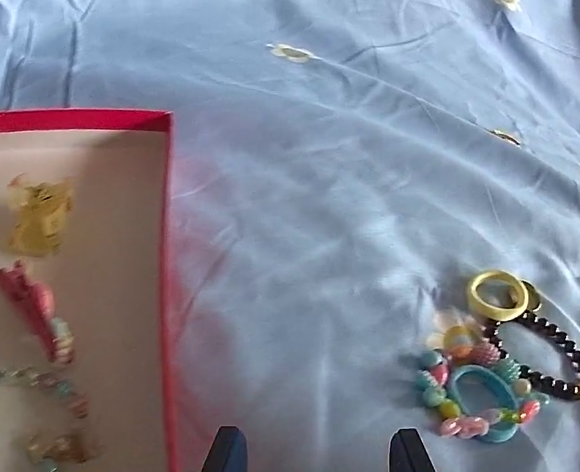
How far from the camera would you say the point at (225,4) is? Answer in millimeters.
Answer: The point at (225,4) sits about 416 mm away.
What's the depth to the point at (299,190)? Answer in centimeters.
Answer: Roughly 27.2 cm from the viewpoint.
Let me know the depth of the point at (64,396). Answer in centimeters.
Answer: The point at (64,396) sits about 15.3 cm away.
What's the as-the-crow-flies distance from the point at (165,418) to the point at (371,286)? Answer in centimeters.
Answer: It comes to 12.5 cm.
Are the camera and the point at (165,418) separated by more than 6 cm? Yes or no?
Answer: yes
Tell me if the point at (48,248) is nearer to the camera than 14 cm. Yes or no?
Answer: no
